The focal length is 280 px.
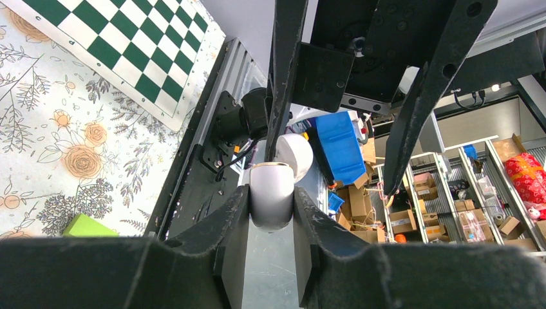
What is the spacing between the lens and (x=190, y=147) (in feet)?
1.611

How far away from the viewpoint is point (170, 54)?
50.4cm

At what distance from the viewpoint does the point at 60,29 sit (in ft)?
1.131

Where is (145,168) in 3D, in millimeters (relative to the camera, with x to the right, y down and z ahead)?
(-185, 17, 395)

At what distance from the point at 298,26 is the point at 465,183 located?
425.3cm

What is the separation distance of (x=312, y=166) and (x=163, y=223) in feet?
2.045

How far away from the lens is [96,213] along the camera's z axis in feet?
1.059

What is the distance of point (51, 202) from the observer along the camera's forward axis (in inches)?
11.31

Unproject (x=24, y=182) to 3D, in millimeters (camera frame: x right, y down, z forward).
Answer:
(-249, 25, 273)

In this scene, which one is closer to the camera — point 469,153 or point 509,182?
point 509,182

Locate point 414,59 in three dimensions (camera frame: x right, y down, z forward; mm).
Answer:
(96, -67, 189)

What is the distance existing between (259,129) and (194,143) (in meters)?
0.121

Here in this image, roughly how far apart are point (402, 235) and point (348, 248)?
4.085m

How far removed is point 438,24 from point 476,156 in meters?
4.326

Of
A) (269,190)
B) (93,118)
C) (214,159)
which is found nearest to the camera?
(269,190)

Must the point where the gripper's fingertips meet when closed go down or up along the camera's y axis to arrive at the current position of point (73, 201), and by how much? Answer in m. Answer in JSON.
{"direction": "down", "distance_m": 0.030}

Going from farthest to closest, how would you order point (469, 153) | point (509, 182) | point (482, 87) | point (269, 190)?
1. point (469, 153)
2. point (509, 182)
3. point (482, 87)
4. point (269, 190)

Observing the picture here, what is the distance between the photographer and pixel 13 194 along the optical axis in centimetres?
26.4

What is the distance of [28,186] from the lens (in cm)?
27.5

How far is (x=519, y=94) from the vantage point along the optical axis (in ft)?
12.795

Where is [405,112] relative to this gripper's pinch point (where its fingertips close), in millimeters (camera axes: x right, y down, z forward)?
(85, -47, 23)

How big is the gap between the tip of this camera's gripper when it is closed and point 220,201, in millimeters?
374

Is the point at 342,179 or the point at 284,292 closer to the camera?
the point at 284,292

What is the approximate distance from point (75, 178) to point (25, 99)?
0.097m

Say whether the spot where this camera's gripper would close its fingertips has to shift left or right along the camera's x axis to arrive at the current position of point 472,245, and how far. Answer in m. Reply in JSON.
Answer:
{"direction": "right", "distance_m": 0.027}

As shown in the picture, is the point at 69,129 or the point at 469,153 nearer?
the point at 69,129

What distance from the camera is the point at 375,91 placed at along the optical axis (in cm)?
22.3
